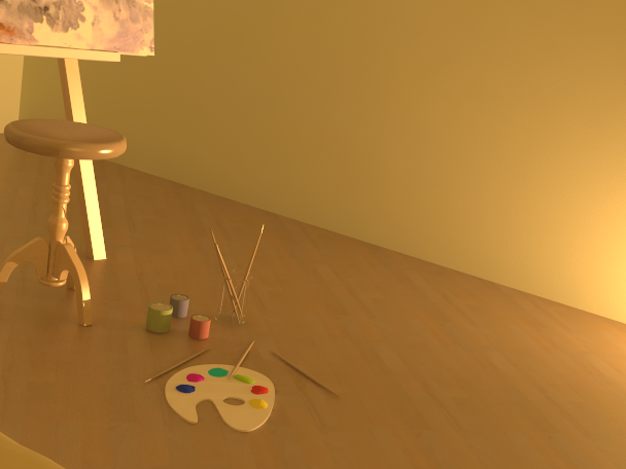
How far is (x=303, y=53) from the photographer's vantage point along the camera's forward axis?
4.16 m

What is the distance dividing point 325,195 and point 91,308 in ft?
5.54

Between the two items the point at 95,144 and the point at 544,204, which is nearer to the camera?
the point at 95,144

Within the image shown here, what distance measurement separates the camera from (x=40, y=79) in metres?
5.02

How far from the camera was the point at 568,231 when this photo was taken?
3.66m

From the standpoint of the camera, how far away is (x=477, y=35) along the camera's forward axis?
12.2 ft

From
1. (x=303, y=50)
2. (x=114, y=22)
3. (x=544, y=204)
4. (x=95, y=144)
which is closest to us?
(x=95, y=144)

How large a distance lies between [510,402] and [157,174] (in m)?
2.57

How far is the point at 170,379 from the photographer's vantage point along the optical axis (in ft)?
8.09

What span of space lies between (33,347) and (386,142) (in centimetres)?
197

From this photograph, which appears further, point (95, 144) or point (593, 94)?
point (593, 94)

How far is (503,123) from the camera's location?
147 inches

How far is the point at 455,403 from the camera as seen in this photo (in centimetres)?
262

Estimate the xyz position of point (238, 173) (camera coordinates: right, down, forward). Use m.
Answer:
(-0.36, -0.30, 4.44)

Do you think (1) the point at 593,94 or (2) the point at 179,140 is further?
(2) the point at 179,140

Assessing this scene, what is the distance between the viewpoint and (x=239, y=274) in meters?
2.96

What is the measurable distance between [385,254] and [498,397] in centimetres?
136

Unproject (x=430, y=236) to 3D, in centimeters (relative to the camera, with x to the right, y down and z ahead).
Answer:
(51, 1, 397)

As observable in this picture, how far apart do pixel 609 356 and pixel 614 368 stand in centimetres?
11

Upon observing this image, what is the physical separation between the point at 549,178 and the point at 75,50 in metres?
1.89

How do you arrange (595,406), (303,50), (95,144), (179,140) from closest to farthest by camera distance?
(95,144) < (595,406) < (303,50) < (179,140)

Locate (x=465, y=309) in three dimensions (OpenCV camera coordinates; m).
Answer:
(0.58, 0.28, 3.45)

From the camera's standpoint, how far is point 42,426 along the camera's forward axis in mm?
2136
